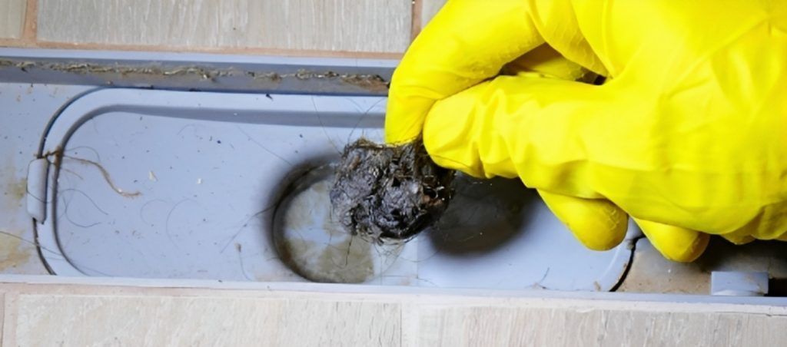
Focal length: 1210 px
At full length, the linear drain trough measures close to 223 mm.
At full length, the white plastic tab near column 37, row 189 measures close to 23 mm.
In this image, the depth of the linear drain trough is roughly 452 mm.
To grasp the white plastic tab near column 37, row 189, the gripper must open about 7 mm.
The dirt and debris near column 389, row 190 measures 40 mm across.
